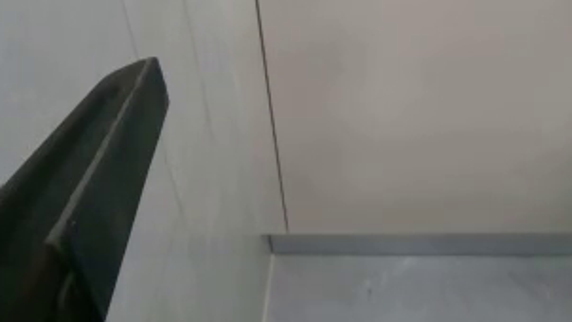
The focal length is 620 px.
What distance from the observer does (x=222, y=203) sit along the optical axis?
1.924 feet

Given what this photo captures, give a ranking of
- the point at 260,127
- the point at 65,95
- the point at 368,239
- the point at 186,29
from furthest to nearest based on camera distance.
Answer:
the point at 368,239, the point at 260,127, the point at 186,29, the point at 65,95

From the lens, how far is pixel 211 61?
21.16 inches

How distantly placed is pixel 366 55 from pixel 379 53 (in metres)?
0.013

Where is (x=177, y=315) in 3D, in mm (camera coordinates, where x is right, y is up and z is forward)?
(-75, -107, 456)

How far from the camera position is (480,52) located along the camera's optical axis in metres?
0.587

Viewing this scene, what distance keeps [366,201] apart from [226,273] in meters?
0.214

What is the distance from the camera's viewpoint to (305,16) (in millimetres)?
576

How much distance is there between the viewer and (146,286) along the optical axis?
393mm

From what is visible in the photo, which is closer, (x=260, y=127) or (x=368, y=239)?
(x=260, y=127)

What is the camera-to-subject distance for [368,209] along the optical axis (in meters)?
0.760

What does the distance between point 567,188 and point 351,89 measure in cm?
29.9

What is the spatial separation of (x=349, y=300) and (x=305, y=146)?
262 millimetres

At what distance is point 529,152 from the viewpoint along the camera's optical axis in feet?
2.219

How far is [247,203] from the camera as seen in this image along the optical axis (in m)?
0.713

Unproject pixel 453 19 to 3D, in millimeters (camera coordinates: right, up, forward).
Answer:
(159, 134, 564)

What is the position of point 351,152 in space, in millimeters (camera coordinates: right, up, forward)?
(74, 10, 695)

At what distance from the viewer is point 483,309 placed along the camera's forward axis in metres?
0.821

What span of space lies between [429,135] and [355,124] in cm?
8.3

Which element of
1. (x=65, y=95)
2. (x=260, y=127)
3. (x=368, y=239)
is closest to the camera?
(x=65, y=95)

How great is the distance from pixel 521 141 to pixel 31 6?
1.807 ft

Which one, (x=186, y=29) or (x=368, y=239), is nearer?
(x=186, y=29)
